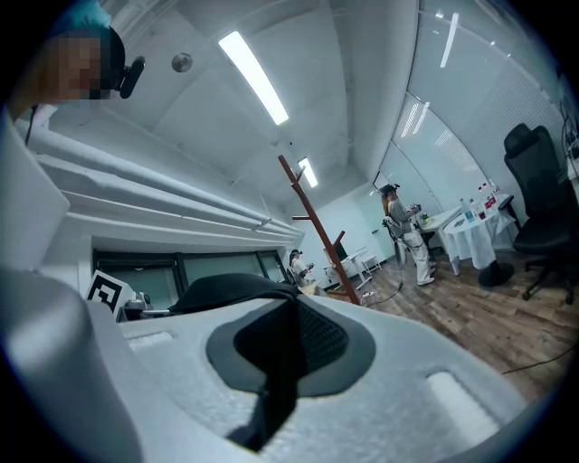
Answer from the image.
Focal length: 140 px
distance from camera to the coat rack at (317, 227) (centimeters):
66
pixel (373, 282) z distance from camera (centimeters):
301
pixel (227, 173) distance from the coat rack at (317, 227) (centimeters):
285
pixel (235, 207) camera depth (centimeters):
161
